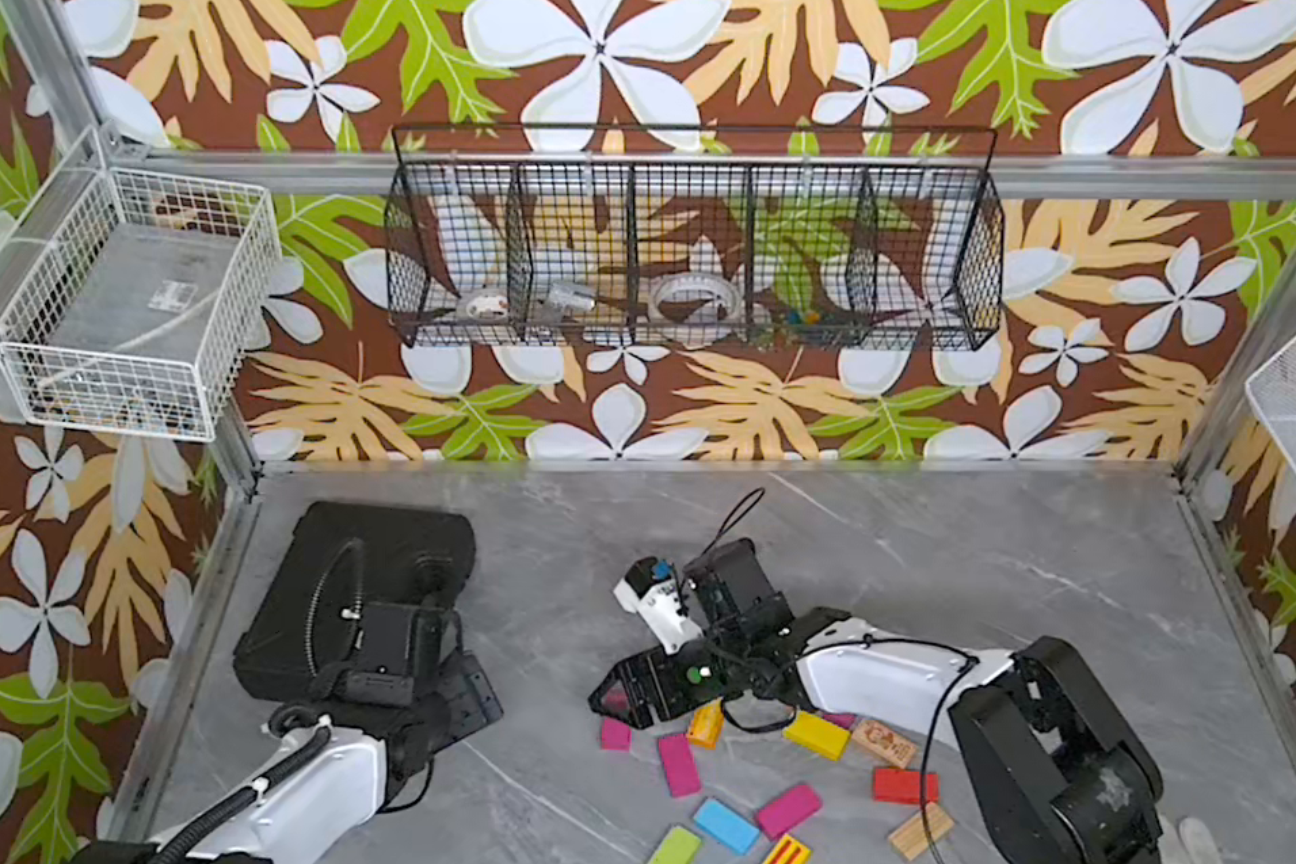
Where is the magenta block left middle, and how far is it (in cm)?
(677, 757), 98.2 cm
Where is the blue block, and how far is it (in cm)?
(734, 830), 92.2 cm
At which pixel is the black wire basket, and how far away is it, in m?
(583, 238), 0.990 m
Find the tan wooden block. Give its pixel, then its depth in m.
(910, 838), 0.921 m
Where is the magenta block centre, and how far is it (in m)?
(791, 809), 0.949 m
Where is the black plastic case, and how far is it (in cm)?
(336, 559), 106.2 cm
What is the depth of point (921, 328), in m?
1.108
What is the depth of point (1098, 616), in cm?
110.1
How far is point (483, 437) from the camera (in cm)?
124.1
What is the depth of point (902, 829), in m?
0.922
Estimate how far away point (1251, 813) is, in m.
0.956
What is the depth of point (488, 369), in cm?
115.6
